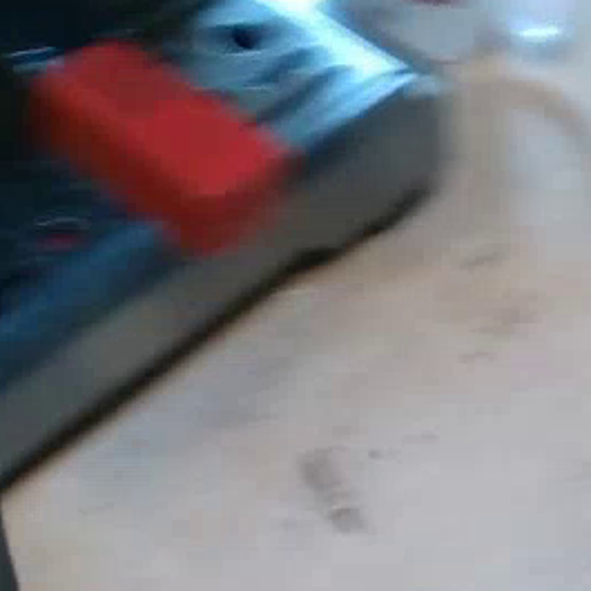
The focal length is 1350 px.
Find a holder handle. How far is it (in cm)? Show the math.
Position in the image: (161, 143)
Endpoints: (48, 64), (263, 215)
Apparent span = √((263 − 48)² + (215 − 64)²) = 263 px
Physical span ≈ 5.1 cm
Depth = focal length × physical span / apparent span = 1350 × 5.1 / 263 = 26.2 cm
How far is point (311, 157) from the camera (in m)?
0.459
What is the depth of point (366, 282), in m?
0.494
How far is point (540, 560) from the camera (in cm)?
41.5
